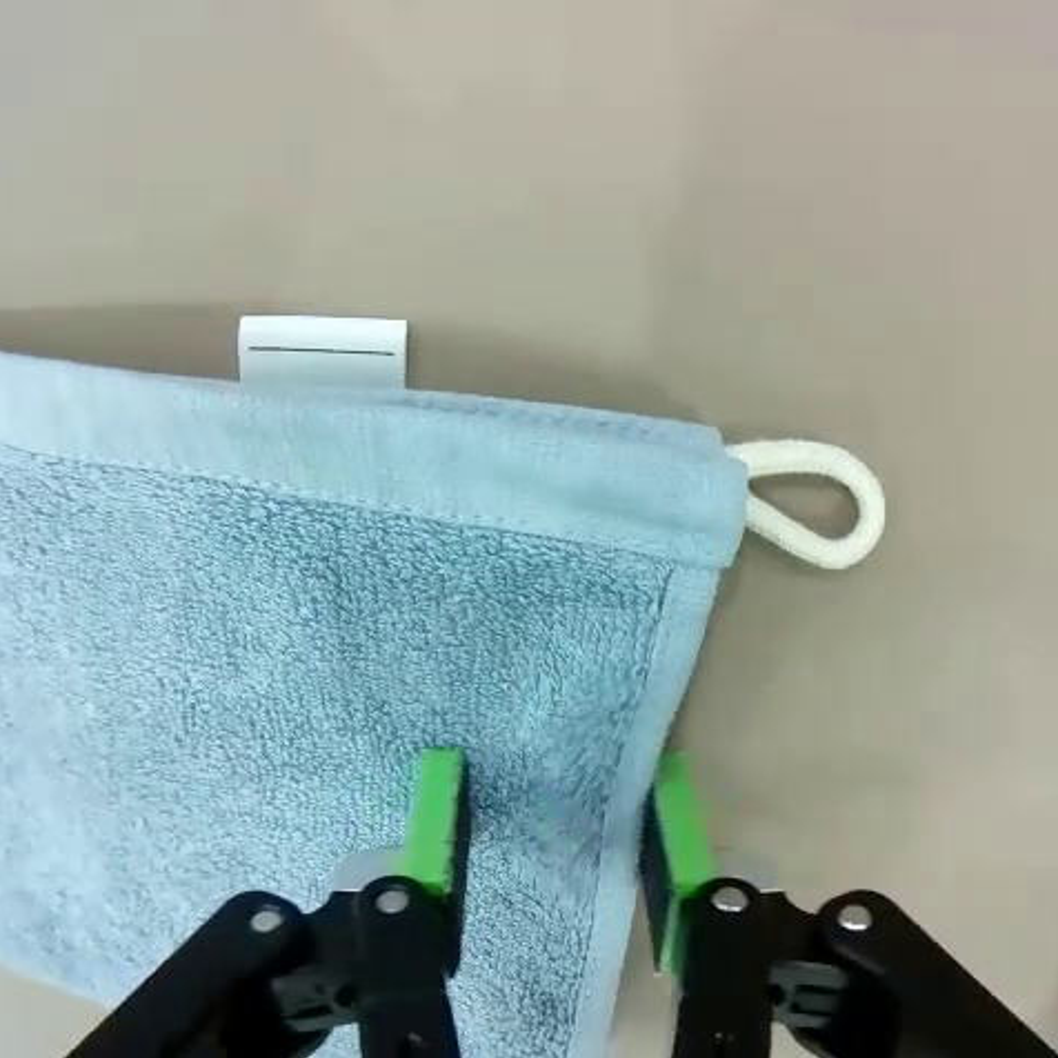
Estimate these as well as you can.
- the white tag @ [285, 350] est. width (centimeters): 1
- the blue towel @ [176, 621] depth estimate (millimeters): 145
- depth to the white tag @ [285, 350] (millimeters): 129
